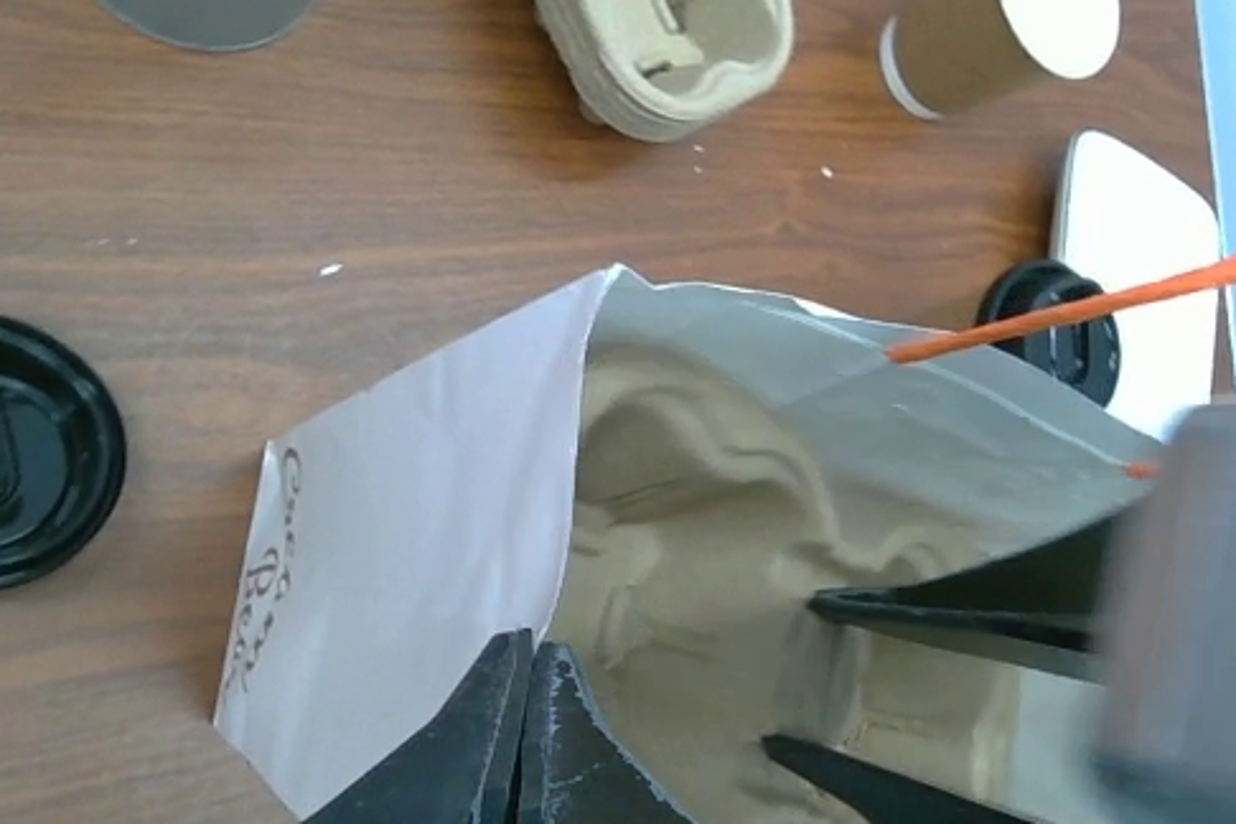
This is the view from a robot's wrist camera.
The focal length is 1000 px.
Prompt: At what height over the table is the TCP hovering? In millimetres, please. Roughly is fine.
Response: 262

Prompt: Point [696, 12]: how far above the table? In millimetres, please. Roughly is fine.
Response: 35

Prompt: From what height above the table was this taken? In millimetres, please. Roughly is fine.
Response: 398

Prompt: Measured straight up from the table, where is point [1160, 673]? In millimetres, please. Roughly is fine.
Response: 345

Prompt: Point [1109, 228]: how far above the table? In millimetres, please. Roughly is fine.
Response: 30

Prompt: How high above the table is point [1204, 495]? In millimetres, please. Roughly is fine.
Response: 347

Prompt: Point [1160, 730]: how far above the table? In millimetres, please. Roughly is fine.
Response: 346

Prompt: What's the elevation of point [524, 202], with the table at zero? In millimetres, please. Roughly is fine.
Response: 0

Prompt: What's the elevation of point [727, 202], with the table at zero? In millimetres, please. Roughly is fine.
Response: 0

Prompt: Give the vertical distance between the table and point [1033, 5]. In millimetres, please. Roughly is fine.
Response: 92

